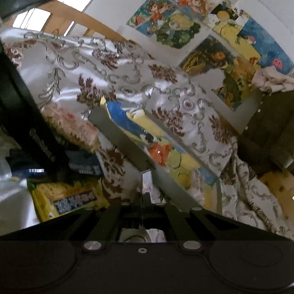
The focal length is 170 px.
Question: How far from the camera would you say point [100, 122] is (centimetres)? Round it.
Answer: 33 cm

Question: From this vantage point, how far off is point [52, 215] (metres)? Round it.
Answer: 0.14 m

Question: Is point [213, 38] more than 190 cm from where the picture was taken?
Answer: No

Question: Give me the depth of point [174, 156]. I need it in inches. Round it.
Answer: 19 in

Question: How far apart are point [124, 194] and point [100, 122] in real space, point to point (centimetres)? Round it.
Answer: 16 cm

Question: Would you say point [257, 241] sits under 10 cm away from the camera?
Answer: Yes

